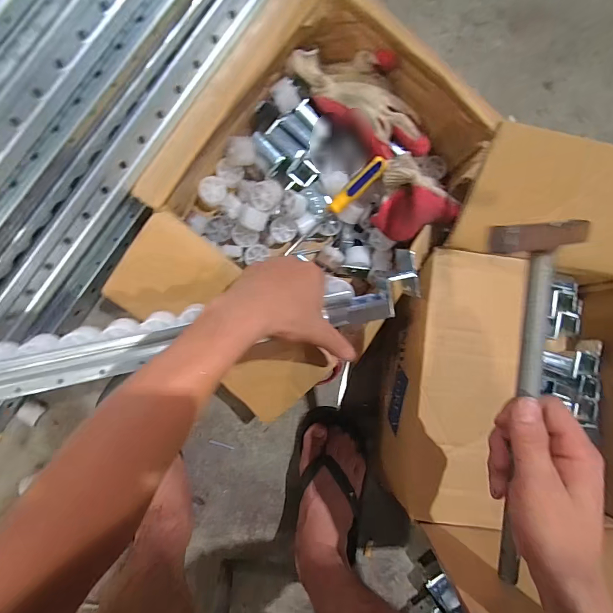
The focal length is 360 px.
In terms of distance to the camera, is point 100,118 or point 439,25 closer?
point 100,118

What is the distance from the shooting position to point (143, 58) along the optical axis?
39.4 cm

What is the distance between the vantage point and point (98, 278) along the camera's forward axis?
46.1 centimetres

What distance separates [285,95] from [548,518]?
1.634 ft

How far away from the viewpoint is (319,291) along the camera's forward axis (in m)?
0.35

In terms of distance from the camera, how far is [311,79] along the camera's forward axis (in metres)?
0.47

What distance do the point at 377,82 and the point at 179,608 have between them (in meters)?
0.60

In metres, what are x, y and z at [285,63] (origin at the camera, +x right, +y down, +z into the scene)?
(-0.026, -0.311, 0.467)

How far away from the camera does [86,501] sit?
7.95 inches

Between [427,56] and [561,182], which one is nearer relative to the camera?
[561,182]

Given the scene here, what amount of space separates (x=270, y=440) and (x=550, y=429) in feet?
1.22

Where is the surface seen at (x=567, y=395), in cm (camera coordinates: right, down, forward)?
(33.4, 11.5, 46.1)

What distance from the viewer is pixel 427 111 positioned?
1.579 ft

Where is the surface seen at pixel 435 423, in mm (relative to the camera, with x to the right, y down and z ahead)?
(146, 132, 406)

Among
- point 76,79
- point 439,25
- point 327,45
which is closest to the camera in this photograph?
point 76,79

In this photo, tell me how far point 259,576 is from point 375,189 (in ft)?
1.94

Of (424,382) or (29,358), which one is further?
(424,382)

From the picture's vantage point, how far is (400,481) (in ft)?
1.39

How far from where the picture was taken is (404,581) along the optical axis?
57.2cm

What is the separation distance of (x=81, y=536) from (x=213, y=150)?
413mm

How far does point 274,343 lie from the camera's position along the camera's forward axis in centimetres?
44.8

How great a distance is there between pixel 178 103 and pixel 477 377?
0.47 metres

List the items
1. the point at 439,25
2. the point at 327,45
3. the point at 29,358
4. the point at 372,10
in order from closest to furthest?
the point at 29,358
the point at 372,10
the point at 327,45
the point at 439,25
